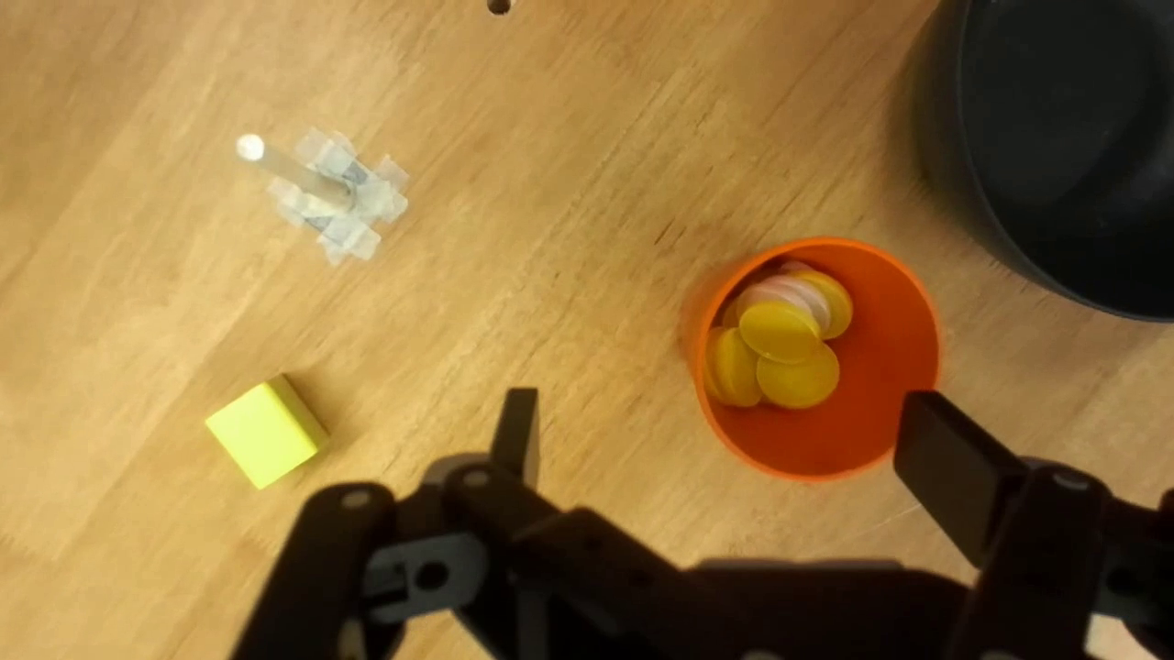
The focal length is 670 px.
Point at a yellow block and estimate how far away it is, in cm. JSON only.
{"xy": [266, 434], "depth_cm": 25.9}
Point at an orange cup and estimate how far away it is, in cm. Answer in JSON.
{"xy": [884, 357], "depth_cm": 23.0}
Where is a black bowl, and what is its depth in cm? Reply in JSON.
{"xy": [1069, 184], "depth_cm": 28.1}
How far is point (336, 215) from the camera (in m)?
0.271
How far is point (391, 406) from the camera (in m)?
0.287
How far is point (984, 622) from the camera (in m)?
0.074
